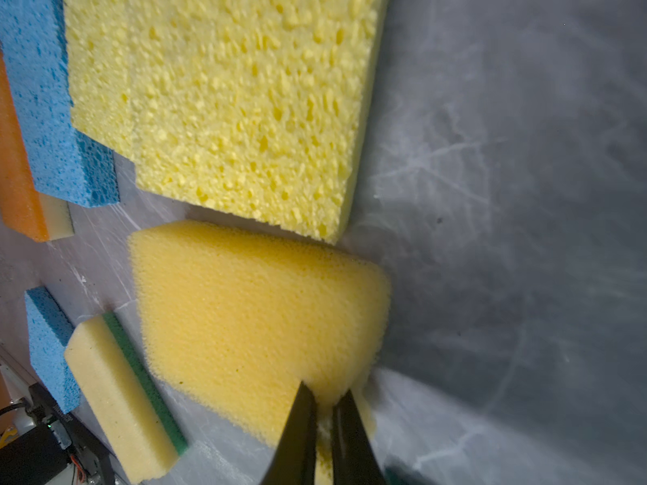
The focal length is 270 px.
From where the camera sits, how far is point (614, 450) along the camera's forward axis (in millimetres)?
77

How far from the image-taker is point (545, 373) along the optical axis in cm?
8.0

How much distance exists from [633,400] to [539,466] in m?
0.03

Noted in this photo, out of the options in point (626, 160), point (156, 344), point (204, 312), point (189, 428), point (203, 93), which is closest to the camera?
point (626, 160)

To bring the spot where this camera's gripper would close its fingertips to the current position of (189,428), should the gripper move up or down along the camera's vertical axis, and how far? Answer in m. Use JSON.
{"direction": "down", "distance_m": 0.078}

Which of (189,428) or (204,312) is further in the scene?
(189,428)

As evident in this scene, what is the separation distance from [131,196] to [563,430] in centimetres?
21.6

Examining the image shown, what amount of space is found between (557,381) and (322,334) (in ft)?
0.23

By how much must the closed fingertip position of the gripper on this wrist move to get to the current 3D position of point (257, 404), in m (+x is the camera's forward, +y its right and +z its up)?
(0.005, -0.023, -0.007)

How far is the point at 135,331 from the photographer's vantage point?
0.671ft

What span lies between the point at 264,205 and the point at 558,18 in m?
0.09

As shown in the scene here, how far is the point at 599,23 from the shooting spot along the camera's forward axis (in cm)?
5.7

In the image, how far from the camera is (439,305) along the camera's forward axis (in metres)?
0.09

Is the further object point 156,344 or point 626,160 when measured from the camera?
point 156,344

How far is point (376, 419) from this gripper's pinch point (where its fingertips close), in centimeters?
3.6

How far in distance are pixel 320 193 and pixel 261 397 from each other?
0.07 meters

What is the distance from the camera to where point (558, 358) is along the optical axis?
3.04 inches

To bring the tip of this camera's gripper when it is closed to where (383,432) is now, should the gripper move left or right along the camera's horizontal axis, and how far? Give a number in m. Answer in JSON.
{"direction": "right", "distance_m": 0.026}

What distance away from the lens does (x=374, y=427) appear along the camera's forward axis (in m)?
0.12

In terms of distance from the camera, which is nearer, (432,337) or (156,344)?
(432,337)

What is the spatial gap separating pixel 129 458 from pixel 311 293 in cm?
23.9

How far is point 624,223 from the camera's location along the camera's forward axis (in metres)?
0.06

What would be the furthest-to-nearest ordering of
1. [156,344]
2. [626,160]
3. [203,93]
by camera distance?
1. [156,344]
2. [203,93]
3. [626,160]

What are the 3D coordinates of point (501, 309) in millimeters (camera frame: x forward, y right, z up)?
(81, 53, -19)

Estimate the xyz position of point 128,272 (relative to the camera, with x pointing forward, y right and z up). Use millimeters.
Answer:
(186, -133, -19)

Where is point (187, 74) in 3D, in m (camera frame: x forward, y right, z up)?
(0.084, -0.043, 0.049)

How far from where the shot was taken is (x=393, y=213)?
0.294 ft
